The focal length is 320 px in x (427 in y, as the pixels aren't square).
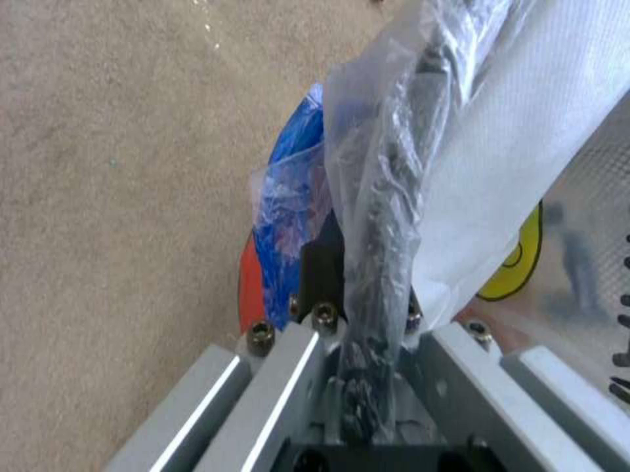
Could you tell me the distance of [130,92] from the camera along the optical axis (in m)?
0.34

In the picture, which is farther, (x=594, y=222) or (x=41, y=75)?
(x=41, y=75)

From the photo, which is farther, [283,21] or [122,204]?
[283,21]

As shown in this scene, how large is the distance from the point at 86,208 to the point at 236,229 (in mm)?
150

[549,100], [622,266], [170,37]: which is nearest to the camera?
[549,100]

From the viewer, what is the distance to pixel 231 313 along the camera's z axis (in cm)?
37.2

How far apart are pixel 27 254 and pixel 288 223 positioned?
0.26 metres

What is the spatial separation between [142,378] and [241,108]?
26.1 centimetres

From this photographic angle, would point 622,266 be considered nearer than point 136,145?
Yes

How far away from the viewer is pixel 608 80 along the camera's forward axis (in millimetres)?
126

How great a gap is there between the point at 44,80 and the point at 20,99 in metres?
0.02

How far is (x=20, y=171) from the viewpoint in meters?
0.28

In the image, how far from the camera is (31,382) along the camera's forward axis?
268 mm

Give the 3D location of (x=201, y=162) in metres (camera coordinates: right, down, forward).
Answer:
(-0.132, -0.063, 0.376)

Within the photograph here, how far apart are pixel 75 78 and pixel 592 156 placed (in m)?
0.42

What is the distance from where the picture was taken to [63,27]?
12.48 inches

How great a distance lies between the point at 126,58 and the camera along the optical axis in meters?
0.35

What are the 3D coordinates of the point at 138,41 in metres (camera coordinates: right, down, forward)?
(-0.195, -0.160, 0.355)

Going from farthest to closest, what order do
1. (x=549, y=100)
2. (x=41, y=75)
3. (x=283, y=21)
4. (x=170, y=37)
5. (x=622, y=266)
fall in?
(x=283, y=21) > (x=170, y=37) > (x=41, y=75) > (x=622, y=266) > (x=549, y=100)

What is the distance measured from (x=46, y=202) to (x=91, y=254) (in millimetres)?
50

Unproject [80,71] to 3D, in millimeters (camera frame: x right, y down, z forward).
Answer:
(-233, -122, 319)

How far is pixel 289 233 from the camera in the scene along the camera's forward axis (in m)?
0.17

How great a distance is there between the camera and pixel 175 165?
0.36 metres
